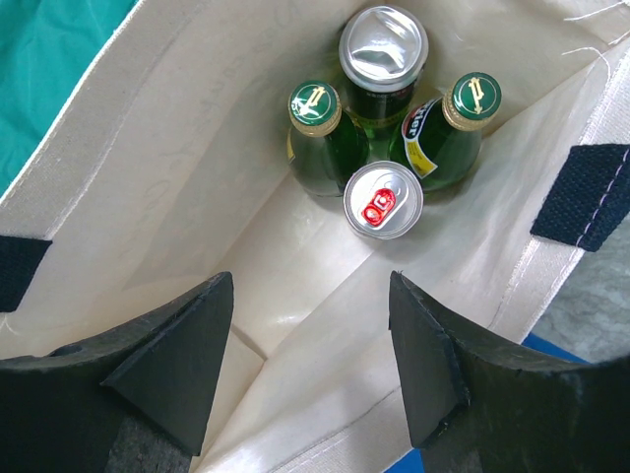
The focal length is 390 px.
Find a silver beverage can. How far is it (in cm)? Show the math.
Position in the image: (384, 197)
Edges: (344, 200), (422, 200)
Size in pixels = 422 − 344 = 78 px
Real size ≈ 5.1 cm
Distance from the camera = focal length × real size / size in pixels = 390 × 5.1 / 78 = 25.5 cm
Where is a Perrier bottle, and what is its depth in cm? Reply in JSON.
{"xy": [436, 142], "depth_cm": 24.9}
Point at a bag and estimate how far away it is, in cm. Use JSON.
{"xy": [156, 184], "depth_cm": 21.4}
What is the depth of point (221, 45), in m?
0.19
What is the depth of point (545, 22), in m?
0.18
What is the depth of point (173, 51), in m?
0.17
